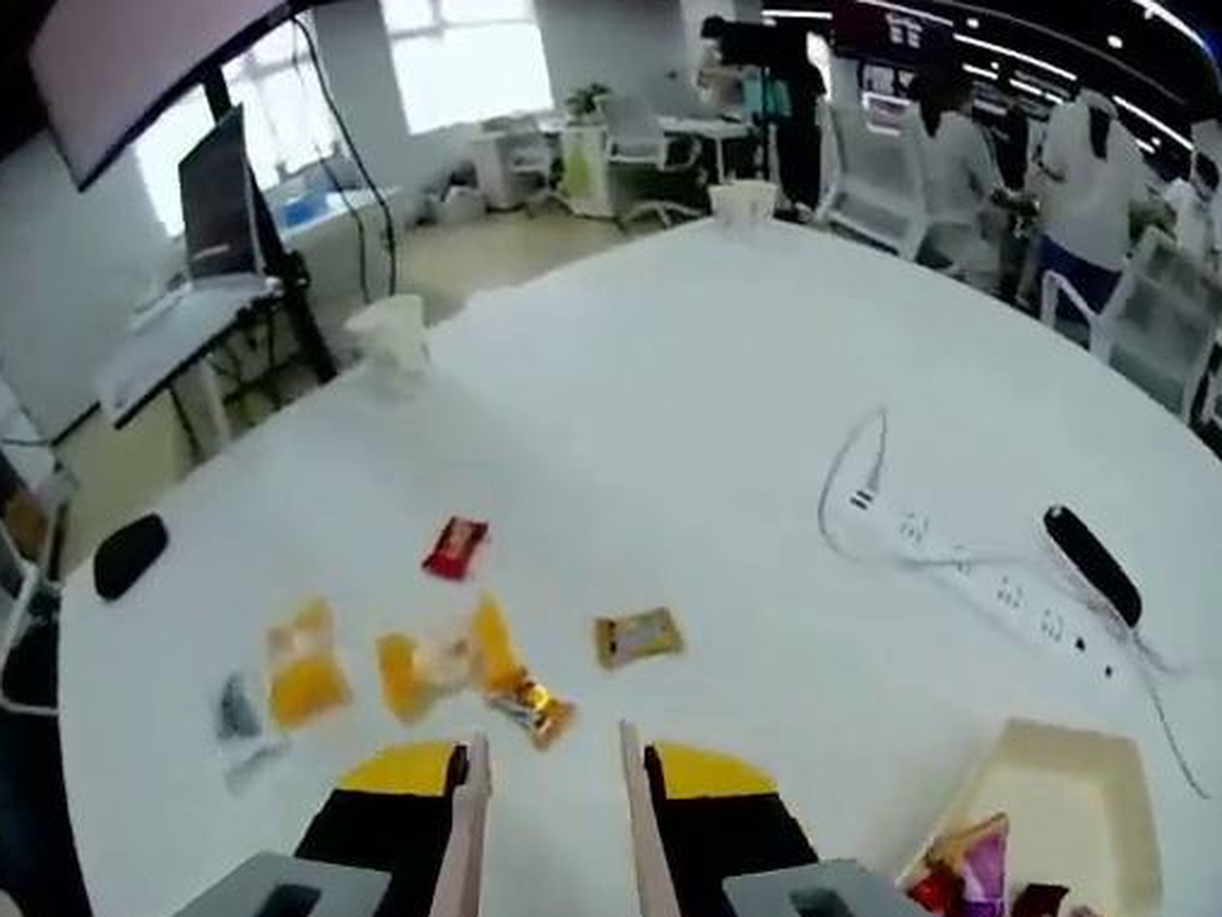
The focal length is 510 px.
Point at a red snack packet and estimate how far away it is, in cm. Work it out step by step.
Location: (455, 549)
Edge pixels: (440, 577), (468, 521)
Apparent span = sqrt((468 - 440)^2 + (577 - 521)^2) = 63 px
Physical span ≈ 4.0 cm
Distance = focal length * physical span / apparent span = 510 * 4.0 / 63 = 32.4 cm
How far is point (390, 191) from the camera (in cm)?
177.4
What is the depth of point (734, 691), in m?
0.232
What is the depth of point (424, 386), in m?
0.472
